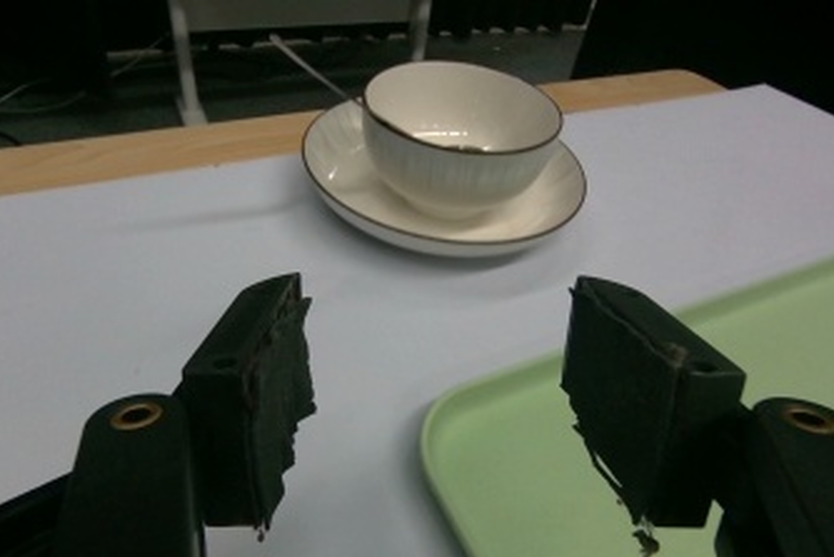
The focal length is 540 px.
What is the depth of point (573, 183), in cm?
34.3
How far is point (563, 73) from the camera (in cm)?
216.6
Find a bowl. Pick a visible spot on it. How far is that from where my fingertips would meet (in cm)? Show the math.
Where the fingertips would meet: pixel (433, 336), depth ≈ 11.4 cm
Bowl: pixel (463, 126), depth ≈ 35.7 cm
Forward = object depth − fingertip depth = 35.7 − 11.4 = 24.3 cm
Right of the fingertips ≈ 4.0 cm
Down from the fingertips ≈ -12.2 cm
Total distance = √(forward² + right² + down²) = √(24.3² + 4.0² + (-12.2)²) = 27.5 cm
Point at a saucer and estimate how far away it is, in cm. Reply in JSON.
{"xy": [528, 213], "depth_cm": 33.9}
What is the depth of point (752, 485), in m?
0.07
